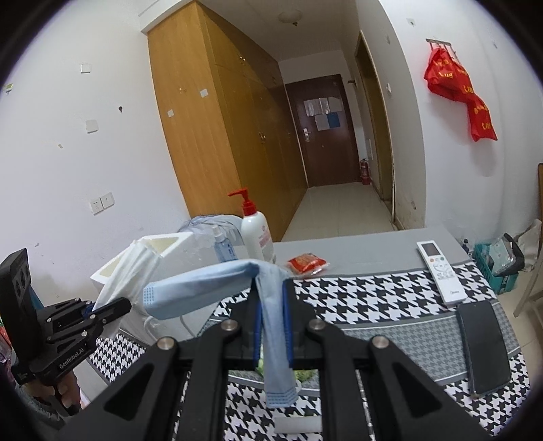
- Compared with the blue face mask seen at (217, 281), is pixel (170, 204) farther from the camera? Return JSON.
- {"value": true}
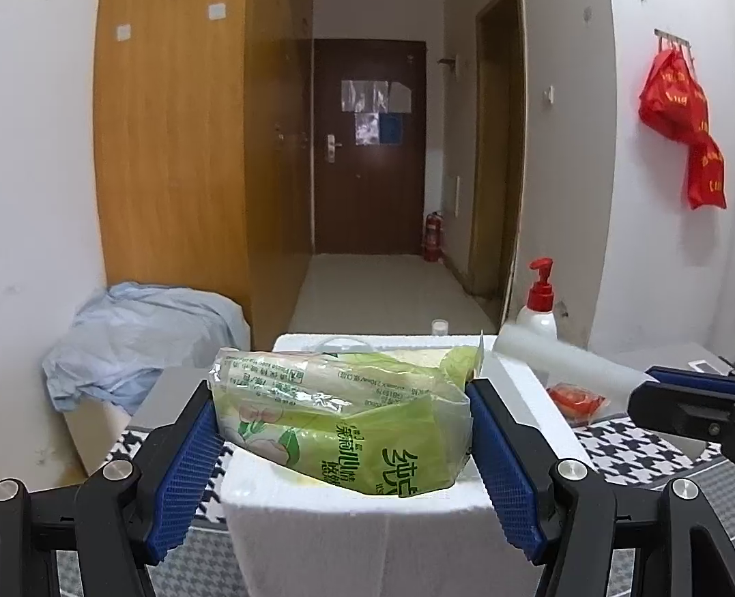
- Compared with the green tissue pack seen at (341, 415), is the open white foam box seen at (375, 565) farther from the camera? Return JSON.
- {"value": true}
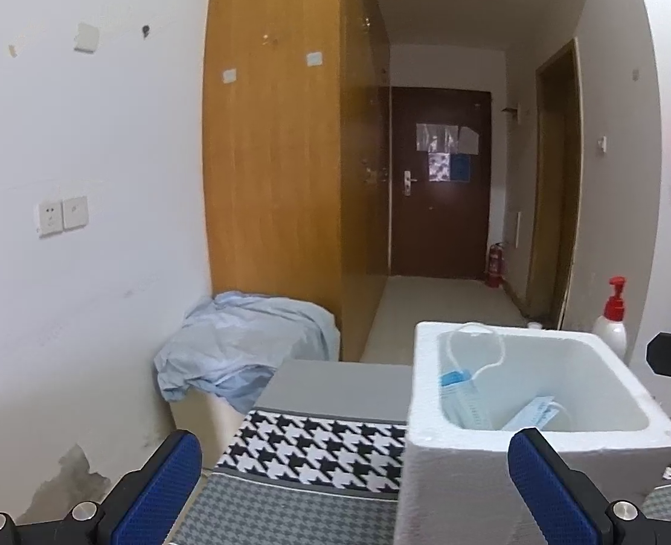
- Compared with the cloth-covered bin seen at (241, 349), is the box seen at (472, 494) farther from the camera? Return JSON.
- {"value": false}
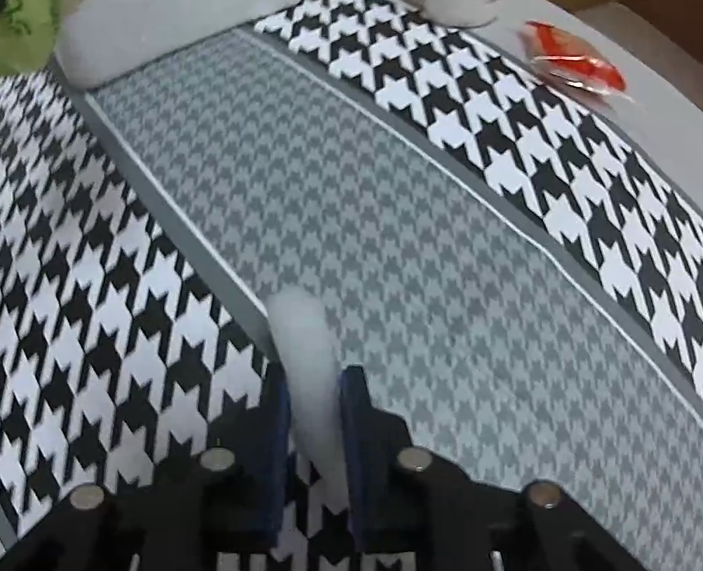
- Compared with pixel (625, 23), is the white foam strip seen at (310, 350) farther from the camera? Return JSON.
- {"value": false}
